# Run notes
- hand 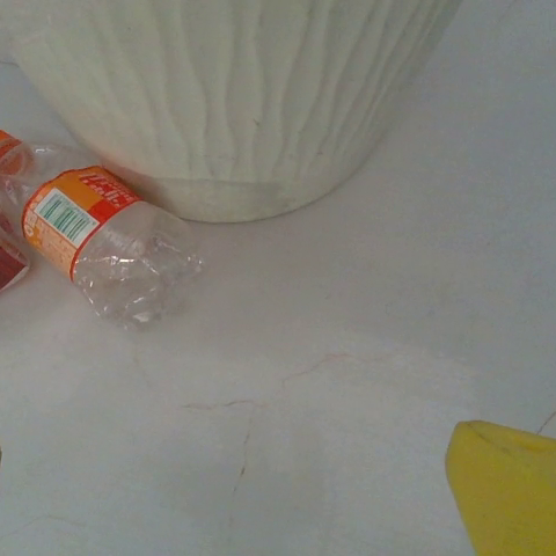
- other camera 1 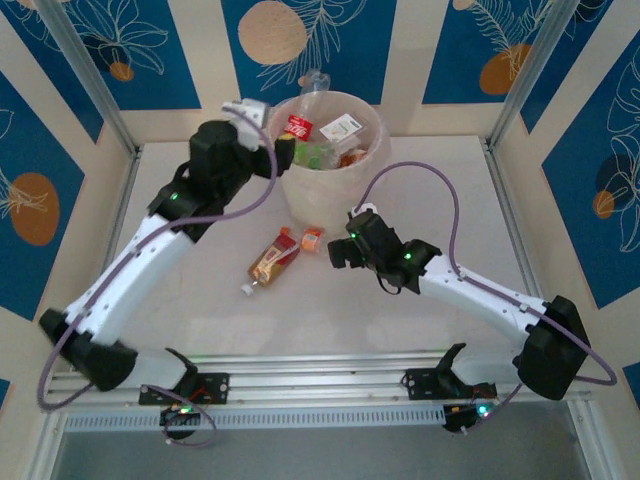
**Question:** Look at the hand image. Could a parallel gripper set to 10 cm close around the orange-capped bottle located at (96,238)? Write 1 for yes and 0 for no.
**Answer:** 1

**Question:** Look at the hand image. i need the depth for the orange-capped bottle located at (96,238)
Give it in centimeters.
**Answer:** roughly 21.8 cm

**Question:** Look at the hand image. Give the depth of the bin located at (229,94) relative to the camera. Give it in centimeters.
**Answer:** roughly 15.6 cm

